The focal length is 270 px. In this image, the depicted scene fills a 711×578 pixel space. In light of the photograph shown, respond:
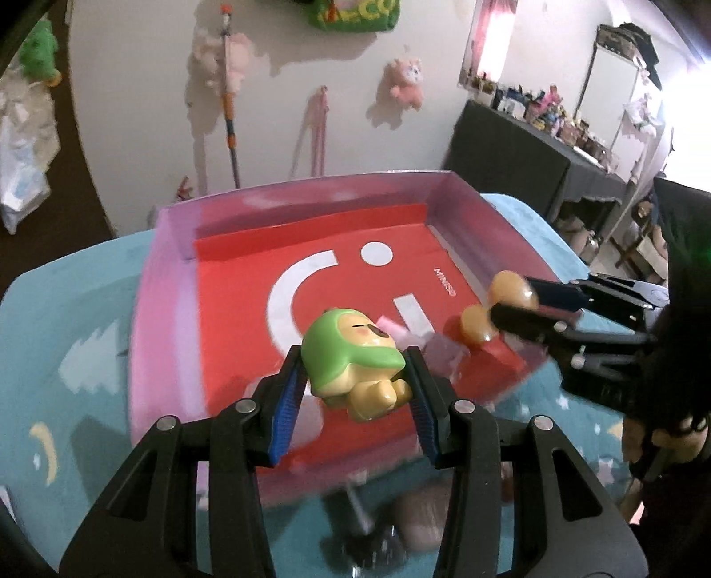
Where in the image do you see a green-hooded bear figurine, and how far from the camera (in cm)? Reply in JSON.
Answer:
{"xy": [353, 356], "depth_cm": 9.1}

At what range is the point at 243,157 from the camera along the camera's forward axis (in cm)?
101.7

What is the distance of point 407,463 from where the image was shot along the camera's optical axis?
0.509 feet

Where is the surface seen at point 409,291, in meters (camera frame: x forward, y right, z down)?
(0.254, 0.053, 0.007)

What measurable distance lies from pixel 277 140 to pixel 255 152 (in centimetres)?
10.8

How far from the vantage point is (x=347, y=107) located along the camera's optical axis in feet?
3.32

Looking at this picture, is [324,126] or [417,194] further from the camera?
[324,126]

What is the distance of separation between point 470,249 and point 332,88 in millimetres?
1011

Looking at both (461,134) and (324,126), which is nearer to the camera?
(324,126)

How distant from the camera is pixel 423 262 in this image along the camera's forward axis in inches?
10.94

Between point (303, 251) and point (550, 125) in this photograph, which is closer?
point (303, 251)

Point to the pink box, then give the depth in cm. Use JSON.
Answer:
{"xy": [169, 285], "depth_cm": 18.8}

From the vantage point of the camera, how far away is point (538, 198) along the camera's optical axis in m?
0.92

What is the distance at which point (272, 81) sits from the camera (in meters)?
0.81

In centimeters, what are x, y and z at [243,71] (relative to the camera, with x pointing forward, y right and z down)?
(69.5, -38.7, -75.1)

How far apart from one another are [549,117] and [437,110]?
0.76 m

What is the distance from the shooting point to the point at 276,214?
9.91 inches

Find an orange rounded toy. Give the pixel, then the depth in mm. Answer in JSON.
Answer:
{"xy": [511, 287], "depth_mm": 157}

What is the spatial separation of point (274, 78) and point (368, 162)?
624mm

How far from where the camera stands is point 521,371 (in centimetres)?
19.3
